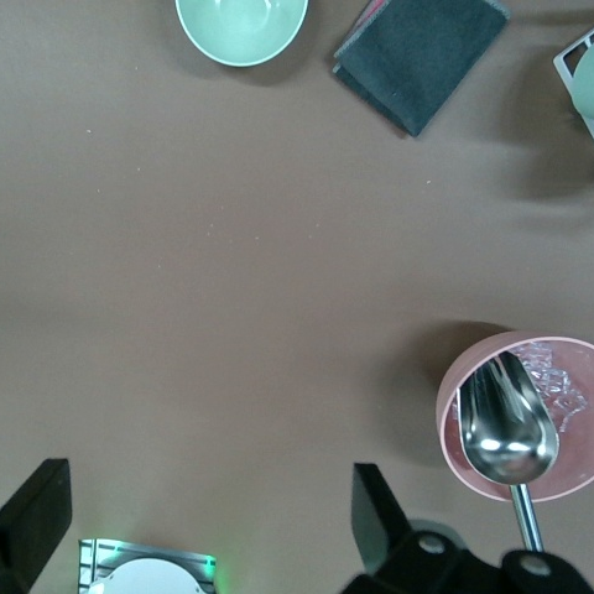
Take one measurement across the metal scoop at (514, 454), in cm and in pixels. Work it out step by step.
Actual span: about 8.9 cm
Edges: (479, 472), (556, 434)
Span in pixels = sqrt((556 - 479)^2 + (472 - 434)^2) = 86 px
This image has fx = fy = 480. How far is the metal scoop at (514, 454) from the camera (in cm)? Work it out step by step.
Depth = focal length * actual span / span in pixels = 480 * 8.9 / 86 = 49.7 cm
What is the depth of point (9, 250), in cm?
56.2
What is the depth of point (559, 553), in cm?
65.9
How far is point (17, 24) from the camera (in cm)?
49.0
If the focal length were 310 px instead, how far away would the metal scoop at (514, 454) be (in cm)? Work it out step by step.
Depth = focal length * actual span / span in pixels = 310 * 8.9 / 86 = 32.1 cm
